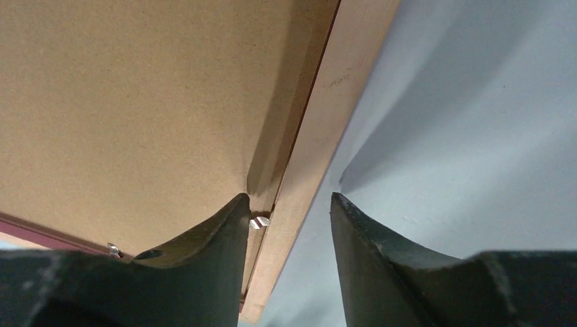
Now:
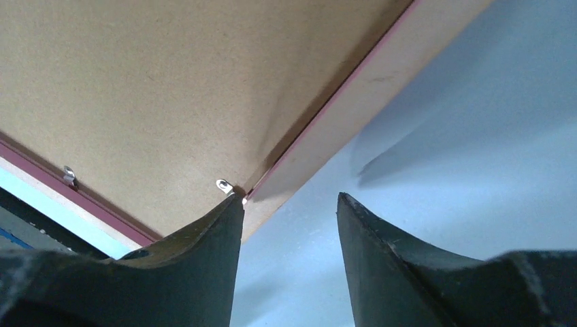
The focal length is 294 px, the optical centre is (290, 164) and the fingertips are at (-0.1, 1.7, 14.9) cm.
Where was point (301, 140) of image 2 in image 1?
[291, 162]
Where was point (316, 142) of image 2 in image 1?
[304, 163]
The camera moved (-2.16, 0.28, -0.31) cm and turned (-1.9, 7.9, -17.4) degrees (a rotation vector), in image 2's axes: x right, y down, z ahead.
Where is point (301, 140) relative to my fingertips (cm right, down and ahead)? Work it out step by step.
Same point in image 1: (291, 162)
Lens distortion: small
With the camera's turn undone = (291, 162) rotated by (1.9, -7.9, 17.4) degrees = (253, 147)
Parallax in x = 253 - 301 = -48 px
Pixels from centre = 253 - 290 = -37 px
Depth = (focal length · move right - pixels from centre · move ahead) / parallax = (294 · (-2.16) - (-37) · (-0.31)) / (-48) = (-635.04 - 11.47) / (-48) = -646.51 / (-48) = 13.5 cm
Right of the camera = (x - centre x) · depth / focal length = (301 - 290) · 13.5 / 294 = 0.5 cm
Down from the camera = (y - centre y) · depth / focal length = (140 - 164) · 13.5 / 294 = -1.1 cm
Offset = (right, down, depth) - fingertips = (0.5, -1.1, 13.5) - (-0.1, 1.7, 14.9) = (0.6, -2.8, -1.4) cm
If I closed now, would that point be between the fingertips? no
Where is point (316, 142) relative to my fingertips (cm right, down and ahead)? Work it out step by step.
Same point in image 1: (304, 163)
Lens distortion: small
With the camera's turn undone = (304, 163) rotated by (1.9, -7.9, 17.4) degrees = (265, 151)
Parallax in x = 265 - 316 = -51 px
Pixels from centre = 265 - 290 = -25 px
Depth = (focal length · move right - pixels from centre · move ahead) / parallax = (294 · (-2.16) - (-25) · (-0.31)) / (-51) = (-635.04 - 7.75) / (-51) = -642.79 / (-51) = 12.6 cm
Right of the camera = (x - centre x) · depth / focal length = (316 - 290) · 12.6 / 294 = 1.1 cm
Down from the camera = (y - centre y) · depth / focal length = (142 - 164) · 12.6 / 294 = -0.9 cm
Offset = (right, down, depth) - fingertips = (1.1, -0.9, 12.6) - (-0.1, 1.7, 14.9) = (1.2, -2.6, -2.3) cm
If I closed now, would that point be between the fingertips? no
